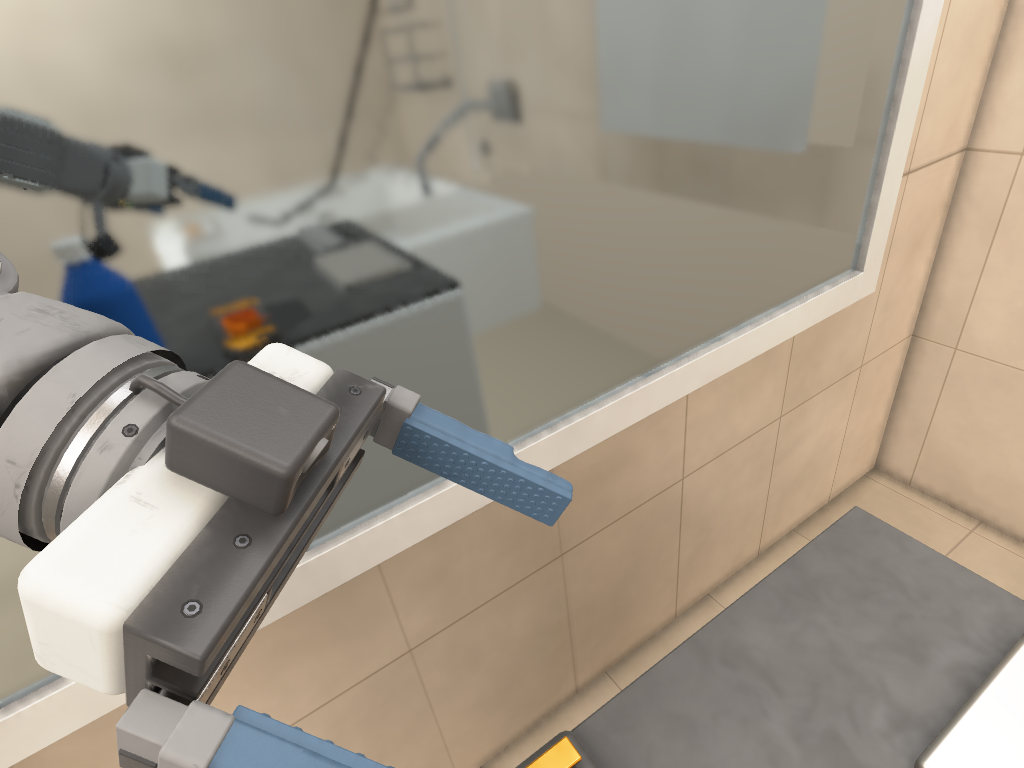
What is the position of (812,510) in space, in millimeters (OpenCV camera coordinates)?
(826, 348, 1581)

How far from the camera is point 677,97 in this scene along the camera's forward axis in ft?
2.22

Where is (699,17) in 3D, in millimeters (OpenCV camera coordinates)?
(211, -413, 648)

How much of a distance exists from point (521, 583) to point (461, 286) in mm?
581

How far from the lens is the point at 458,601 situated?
912 millimetres

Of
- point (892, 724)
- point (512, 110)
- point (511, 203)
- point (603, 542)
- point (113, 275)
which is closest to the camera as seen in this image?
point (892, 724)

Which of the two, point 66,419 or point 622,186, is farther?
point 622,186

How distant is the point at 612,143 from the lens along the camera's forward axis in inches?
25.69

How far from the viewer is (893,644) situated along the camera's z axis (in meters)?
0.40

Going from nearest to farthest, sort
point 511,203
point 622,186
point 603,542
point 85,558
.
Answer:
1. point 85,558
2. point 511,203
3. point 622,186
4. point 603,542

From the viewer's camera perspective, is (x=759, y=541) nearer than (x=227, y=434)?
No

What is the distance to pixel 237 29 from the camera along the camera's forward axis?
42.6 centimetres

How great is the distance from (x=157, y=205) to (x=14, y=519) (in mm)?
365

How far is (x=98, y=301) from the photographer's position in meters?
0.45

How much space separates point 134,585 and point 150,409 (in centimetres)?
5.0

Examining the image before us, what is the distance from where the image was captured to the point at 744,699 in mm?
377

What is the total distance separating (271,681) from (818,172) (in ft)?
3.54

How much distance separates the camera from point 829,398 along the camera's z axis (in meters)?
1.35

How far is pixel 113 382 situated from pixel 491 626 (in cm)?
92.5

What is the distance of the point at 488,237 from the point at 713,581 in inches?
45.25

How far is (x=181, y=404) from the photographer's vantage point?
16.4 centimetres

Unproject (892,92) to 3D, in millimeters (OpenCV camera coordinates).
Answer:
(601, -460, 908)

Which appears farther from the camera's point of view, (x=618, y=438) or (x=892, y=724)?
(x=618, y=438)
